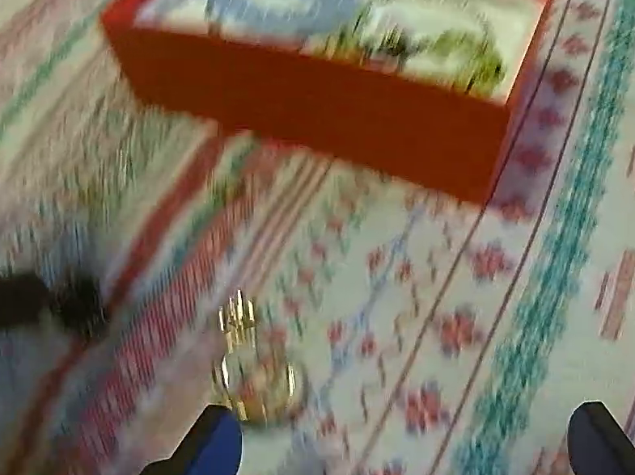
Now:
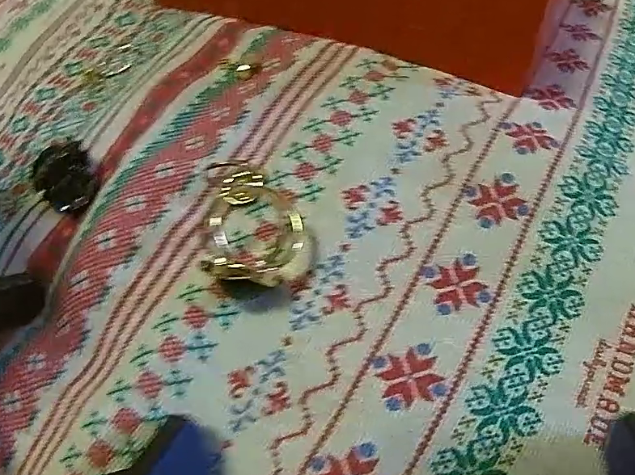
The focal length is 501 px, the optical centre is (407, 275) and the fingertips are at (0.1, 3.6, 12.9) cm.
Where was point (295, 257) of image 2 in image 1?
[291, 391]
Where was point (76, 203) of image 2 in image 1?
[95, 332]
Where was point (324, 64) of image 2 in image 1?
[302, 186]
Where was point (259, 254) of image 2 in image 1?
[260, 390]
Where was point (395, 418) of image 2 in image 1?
out of view
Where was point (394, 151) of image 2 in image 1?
[368, 283]
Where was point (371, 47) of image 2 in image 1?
[344, 158]
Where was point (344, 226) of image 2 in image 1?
[329, 360]
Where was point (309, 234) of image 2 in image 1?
[300, 369]
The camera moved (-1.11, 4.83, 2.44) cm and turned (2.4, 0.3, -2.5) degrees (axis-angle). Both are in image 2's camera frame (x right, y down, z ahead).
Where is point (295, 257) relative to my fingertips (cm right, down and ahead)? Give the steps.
In image 1: (291, 391)
Lens distortion: small
Without the rotation = (291, 391) rotated by (-2.4, -0.3, 2.5) degrees = (282, 408)
Shift in y = 408 - 257 = 151 px
Pixels from centre = 408 - 275 = 133 px
Depth = (focal length * move down - pixels from centre * move ahead) / shift = (501 * 4.83 - 133 * 2.44) / 151 = (2419.83 - 324.52) / 151 = 2095.31 / 151 = 13.9 cm
Right of the camera = (x - centre x) * depth / focal length = (295 - 407) * 13.9 / 501 = -3.1 cm
Down from the camera = (y - centre y) * depth / focal length = (257 - 275) * 13.9 / 501 = -0.5 cm
Offset = (right, down, depth) - fingertips = (-3.1, -0.5, 13.9) - (0.1, 3.6, 12.9) = (-3.2, -4.1, 1.0) cm
Is that point where the fingertips would close? no
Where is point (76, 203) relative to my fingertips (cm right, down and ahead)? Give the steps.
In image 1: (95, 332)
Lens distortion: too large to triangulate
Estimated depth: about 13.8 cm
Right of the camera: about -11.0 cm
Down from the camera: about -2.4 cm
Offset = (right, down, depth) - fingertips = (-11.0, -2.4, 13.8) - (0.1, 3.6, 12.9) = (-11.1, -6.0, 0.9) cm
Is that point where the fingertips would close? no
